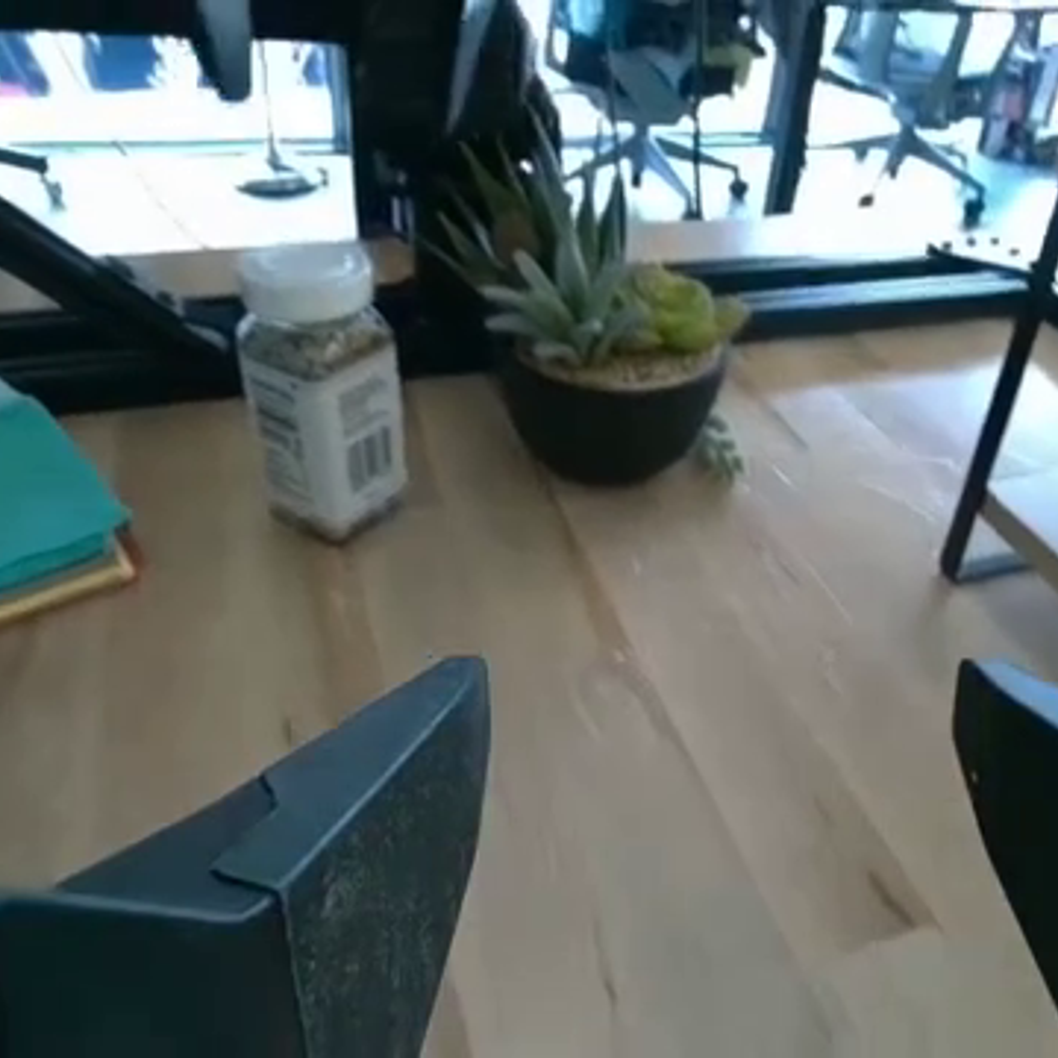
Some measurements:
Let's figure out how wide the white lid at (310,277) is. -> I'd say 42 mm.
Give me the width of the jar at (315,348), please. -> 54 mm or so.
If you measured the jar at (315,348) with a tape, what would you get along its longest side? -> It comes to about 109 mm.
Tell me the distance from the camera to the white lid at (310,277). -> Close to 316 mm.
